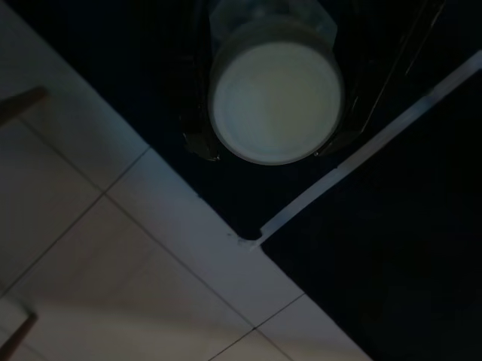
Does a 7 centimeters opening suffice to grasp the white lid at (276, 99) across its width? yes
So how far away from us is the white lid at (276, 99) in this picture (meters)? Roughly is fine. approximately 0.07 meters
